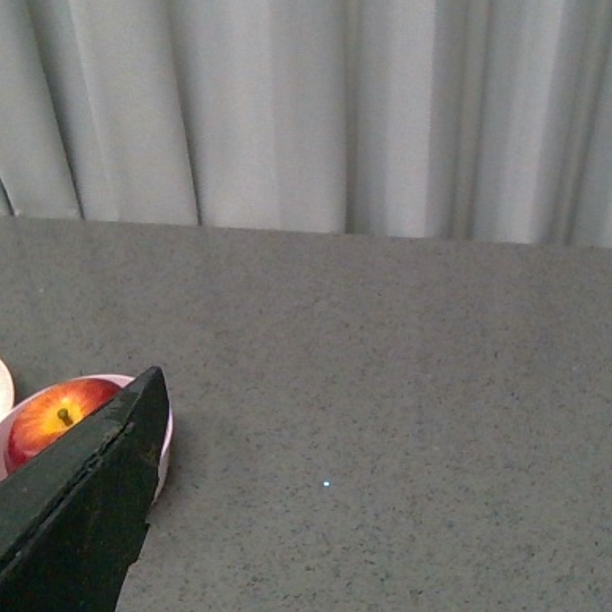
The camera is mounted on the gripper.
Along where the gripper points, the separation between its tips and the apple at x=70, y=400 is 8.5 in.
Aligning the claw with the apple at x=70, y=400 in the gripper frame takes 7.6 in left and 8.5 in down.
